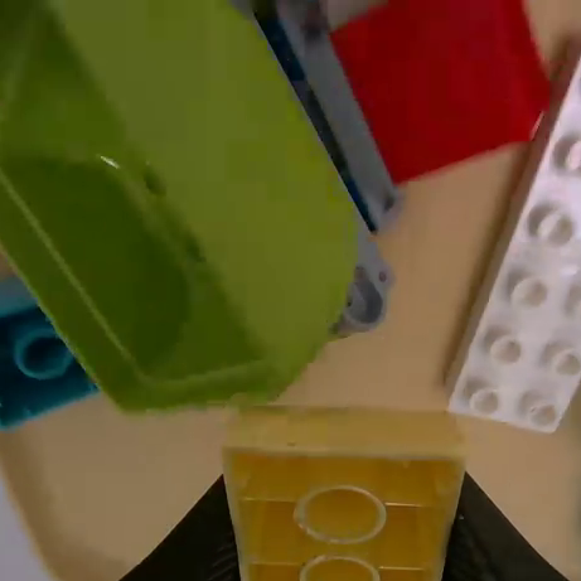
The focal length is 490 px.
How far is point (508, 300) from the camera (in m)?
0.12
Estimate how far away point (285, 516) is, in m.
0.07
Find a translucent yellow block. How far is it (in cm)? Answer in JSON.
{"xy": [347, 511], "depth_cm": 6.8}
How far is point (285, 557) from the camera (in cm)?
7.2
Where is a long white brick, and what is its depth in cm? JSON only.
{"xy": [574, 227], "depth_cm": 11.1}
